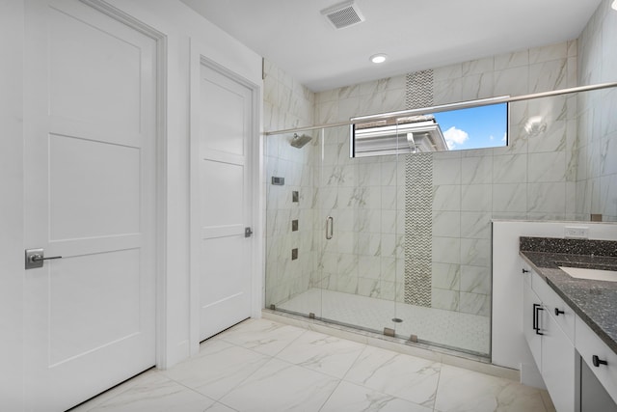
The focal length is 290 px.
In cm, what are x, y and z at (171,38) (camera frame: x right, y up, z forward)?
(-95, 115, 201)

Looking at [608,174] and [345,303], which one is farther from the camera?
[345,303]

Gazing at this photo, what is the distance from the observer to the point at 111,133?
176 centimetres

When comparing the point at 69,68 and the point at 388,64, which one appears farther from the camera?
the point at 388,64

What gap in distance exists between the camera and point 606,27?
78.8 inches

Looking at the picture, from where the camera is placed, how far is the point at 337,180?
300cm

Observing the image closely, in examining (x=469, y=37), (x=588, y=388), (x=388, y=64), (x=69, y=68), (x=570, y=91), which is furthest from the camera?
(x=388, y=64)

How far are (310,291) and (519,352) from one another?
1.83m

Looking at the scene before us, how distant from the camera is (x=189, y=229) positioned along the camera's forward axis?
2152mm

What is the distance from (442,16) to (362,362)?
2.69 metres

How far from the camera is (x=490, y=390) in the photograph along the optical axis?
1.80m

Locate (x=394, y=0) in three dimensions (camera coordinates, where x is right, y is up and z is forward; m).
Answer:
(0.61, 1.45, 2.06)

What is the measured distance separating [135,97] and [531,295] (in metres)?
2.70

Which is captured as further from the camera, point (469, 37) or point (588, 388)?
point (469, 37)

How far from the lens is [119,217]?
5.93ft

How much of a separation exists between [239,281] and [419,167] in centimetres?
207

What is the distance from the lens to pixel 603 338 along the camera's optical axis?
752mm

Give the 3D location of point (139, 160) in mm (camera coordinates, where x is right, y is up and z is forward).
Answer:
(-1112, 298, 1918)

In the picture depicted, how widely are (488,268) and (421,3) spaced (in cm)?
212

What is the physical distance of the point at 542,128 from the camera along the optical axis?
247 centimetres

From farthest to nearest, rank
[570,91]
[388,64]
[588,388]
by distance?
[388,64] > [570,91] > [588,388]

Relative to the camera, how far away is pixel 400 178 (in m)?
2.84

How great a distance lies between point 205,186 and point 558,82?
3284mm
